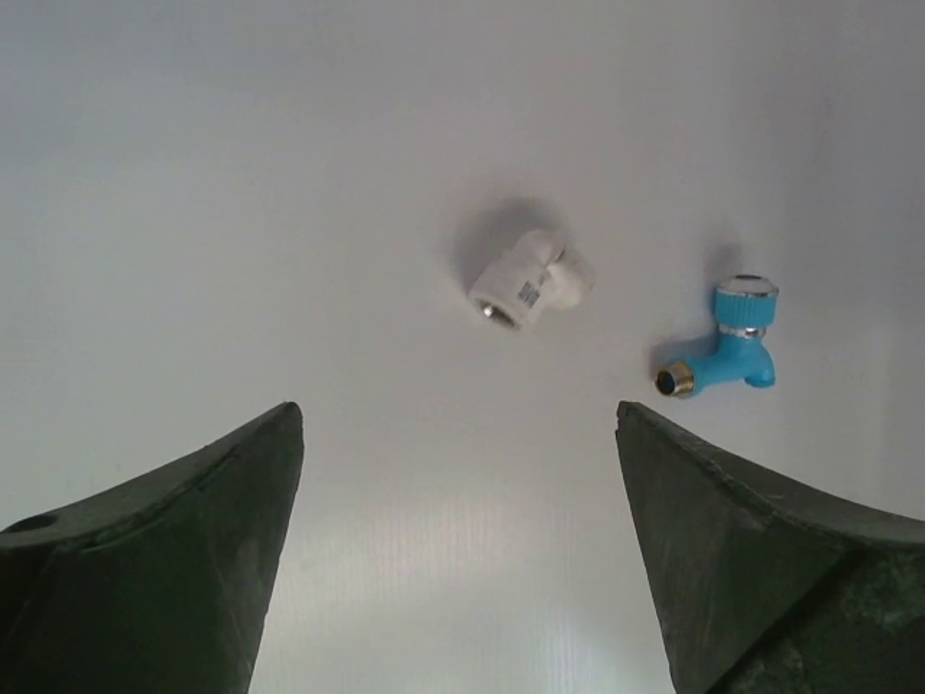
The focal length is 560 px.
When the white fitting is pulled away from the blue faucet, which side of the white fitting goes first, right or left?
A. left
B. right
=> A
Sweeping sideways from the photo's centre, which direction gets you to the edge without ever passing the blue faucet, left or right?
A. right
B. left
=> B
